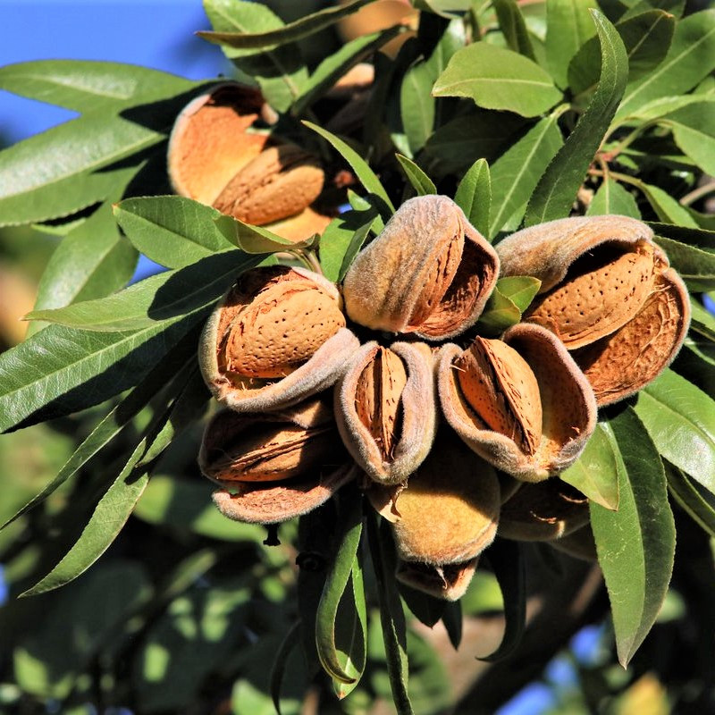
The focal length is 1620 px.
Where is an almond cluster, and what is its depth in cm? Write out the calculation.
Location: (426, 370)
Opposite edges: (201, 366), (659, 370)
Size in pixels = sqrt((659 - 201)^2 + (370 - 366)^2) = 458 px
Actual size ≈ 10.9 cm
Distance from the camera = focal length * actual size / size in pixels = 1620 * 10.9 / 458 = 38.6 cm
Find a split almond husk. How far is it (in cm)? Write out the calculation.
Location: (604, 298)
Opposite edges: (542, 224), (663, 369)
Size in pixels = sqrt((663 - 542)^2 + (369 - 224)^2) = 189 px
Actual size ≈ 4.5 cm
Distance from the camera = focal length * actual size / size in pixels = 1620 * 4.5 / 189 = 38.6 cm
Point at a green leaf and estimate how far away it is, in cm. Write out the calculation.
Location: (635, 536)
Opposite edges: (624, 667), (631, 409)
Size in pixels = sqrt((631 - 624)^2 + (667 - 409)^2) = 258 px
Actual size ≈ 6.5 cm
Distance from the camera = focal length * actual size / size in pixels = 1620 * 6.5 / 258 = 40.8 cm
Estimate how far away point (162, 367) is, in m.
0.408
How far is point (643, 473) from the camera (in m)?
0.409
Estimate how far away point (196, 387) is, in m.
0.410
